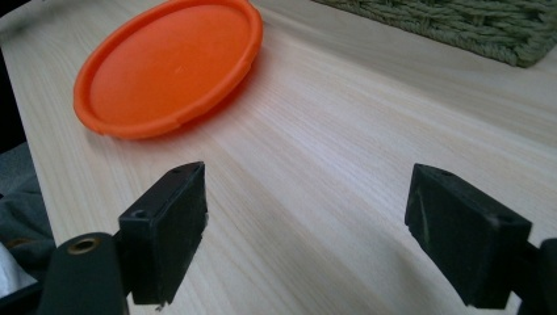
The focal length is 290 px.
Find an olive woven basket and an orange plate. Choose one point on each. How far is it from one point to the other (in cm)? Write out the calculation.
Olive woven basket: at (503, 29), depth ≈ 14.5 cm
Orange plate: at (167, 66), depth ≈ 22.8 cm
Offset across the image ≈ 20.4 cm
Depth offset = 22.8 - 14.5 = 8.3 cm
Distance = √(offset across the image² + depth offset²) = √(20.4² + 8.3²) = 22.0 cm
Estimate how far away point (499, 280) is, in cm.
6.4
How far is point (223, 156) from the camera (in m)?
0.17
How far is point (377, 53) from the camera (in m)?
0.18
